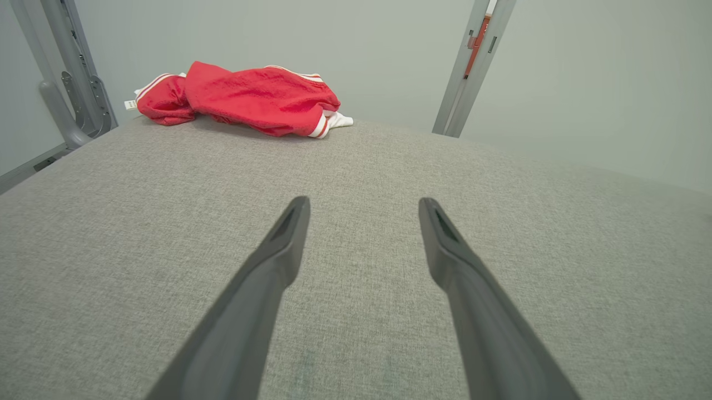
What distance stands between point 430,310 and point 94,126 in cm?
105.4

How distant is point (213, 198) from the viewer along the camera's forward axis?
240 millimetres

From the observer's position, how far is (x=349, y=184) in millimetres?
281

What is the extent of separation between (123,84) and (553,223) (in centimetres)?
106.3

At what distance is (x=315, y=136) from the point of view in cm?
34.3

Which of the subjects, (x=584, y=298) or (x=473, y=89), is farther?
(x=473, y=89)

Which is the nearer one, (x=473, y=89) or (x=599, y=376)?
(x=599, y=376)

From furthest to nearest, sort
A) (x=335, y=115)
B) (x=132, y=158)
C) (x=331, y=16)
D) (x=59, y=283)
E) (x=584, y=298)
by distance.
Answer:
(x=331, y=16) > (x=335, y=115) > (x=132, y=158) > (x=584, y=298) > (x=59, y=283)

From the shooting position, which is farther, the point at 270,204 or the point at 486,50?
the point at 486,50

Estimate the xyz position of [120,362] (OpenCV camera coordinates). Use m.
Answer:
(-0.130, 0.095, 0.142)

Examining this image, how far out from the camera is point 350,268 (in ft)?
0.67

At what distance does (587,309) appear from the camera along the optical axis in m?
0.20

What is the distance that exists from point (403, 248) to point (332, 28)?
0.60m

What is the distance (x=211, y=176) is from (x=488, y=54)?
0.65 metres

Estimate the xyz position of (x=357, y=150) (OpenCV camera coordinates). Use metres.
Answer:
(0.002, -0.050, 0.339)

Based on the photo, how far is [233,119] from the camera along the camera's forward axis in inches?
12.56

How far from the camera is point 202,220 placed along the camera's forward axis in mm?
220

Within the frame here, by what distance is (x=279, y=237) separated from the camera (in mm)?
84

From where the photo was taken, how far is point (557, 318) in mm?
195

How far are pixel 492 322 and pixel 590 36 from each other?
2.647ft

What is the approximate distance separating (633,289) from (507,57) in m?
0.58

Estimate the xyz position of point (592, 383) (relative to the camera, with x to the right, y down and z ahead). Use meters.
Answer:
(0.152, 0.124, 0.165)

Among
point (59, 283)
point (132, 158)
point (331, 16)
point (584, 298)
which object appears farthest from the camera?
point (331, 16)
